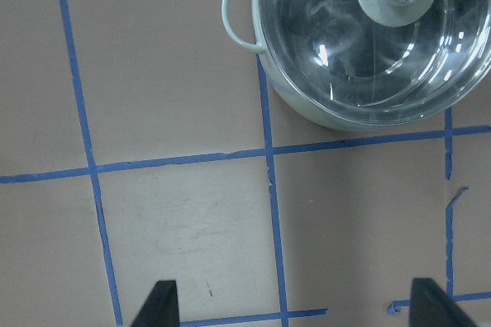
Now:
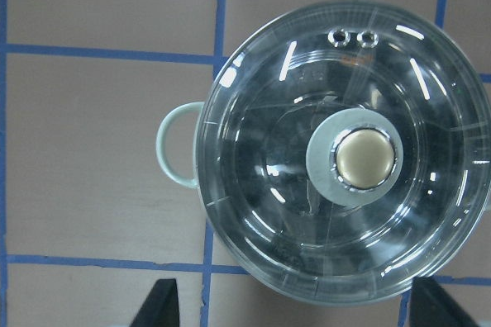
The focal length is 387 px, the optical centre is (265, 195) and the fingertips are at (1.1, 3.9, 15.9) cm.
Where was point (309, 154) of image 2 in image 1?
out of view
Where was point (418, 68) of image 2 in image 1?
out of view
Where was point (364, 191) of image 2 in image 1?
[410, 1]
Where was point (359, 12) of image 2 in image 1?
out of view
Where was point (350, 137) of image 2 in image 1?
out of view
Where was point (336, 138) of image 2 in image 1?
out of view
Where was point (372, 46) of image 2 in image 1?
out of view
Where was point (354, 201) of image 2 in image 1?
[401, 20]
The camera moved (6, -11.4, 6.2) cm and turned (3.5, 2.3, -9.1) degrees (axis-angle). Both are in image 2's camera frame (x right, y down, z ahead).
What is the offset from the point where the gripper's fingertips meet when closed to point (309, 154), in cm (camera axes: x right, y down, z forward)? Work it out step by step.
Same point in image 1: out of view, so can't triangulate
Depth by eye ≈ 27.5 cm
Right of the camera = (x - centre x) × depth / focal length = (309 - 265) × 27.5 / 387 = 3.1 cm
Down from the camera = (y - centre y) × depth / focal length = (154 - 195) × 27.5 / 387 = -2.9 cm
Offset = (right, down, depth) - fingertips = (3.1, -2.9, 27.5) - (1.1, 3.9, 15.9) = (2.0, -6.8, 11.6) cm
Between the fingers? no
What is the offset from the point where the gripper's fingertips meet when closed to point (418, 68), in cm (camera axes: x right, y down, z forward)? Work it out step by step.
Same point in image 1: out of view, so can't triangulate
Depth by eye ≈ 31.7 cm
Right of the camera = (x - centre x) × depth / focal length = (418 - 265) × 31.7 / 387 = 12.5 cm
Down from the camera = (y - centre y) × depth / focal length = (68 - 195) × 31.7 / 387 = -10.4 cm
Offset = (right, down, depth) - fingertips = (12.5, -10.4, 31.7) - (1.1, 3.9, 15.9) = (11.4, -14.3, 15.8) cm
Between the fingers? no
